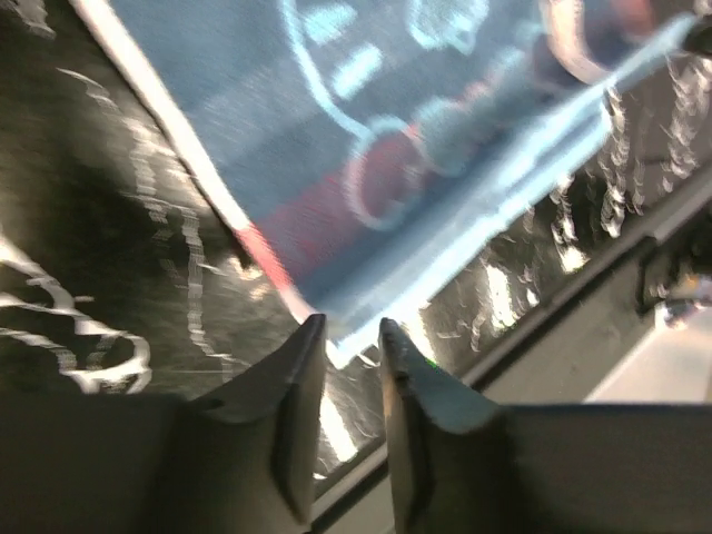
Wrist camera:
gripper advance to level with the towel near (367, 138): 9 centimetres
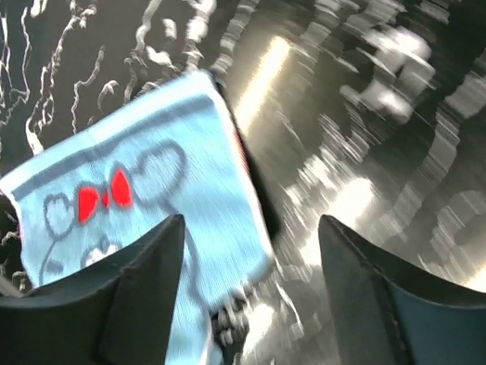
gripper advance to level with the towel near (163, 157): 9 centimetres
